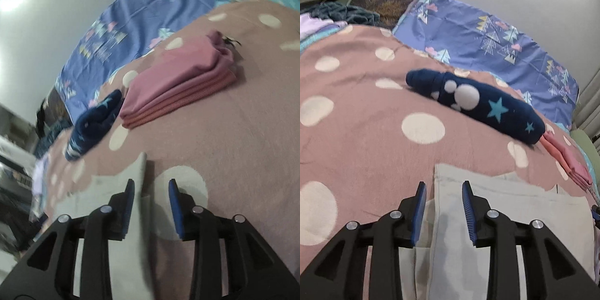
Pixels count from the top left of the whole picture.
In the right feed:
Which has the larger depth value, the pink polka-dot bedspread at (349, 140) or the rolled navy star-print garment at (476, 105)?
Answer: the rolled navy star-print garment
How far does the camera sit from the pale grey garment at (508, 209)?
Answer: 18.5 cm
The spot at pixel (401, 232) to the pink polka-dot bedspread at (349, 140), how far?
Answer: 15.3 cm
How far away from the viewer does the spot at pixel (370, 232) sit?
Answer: 6.3 cm
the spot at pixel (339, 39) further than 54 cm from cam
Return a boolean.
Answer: false
